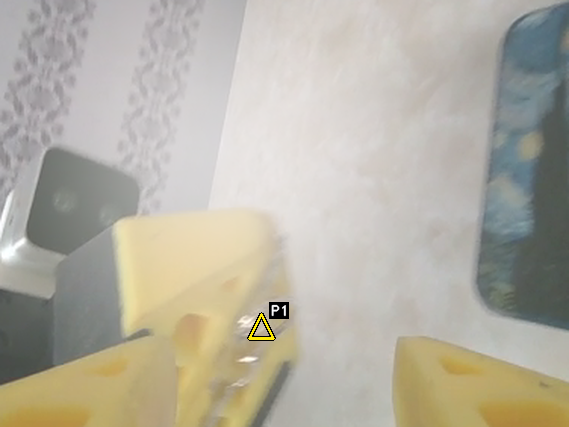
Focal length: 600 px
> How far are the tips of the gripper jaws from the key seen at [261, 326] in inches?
2 inches
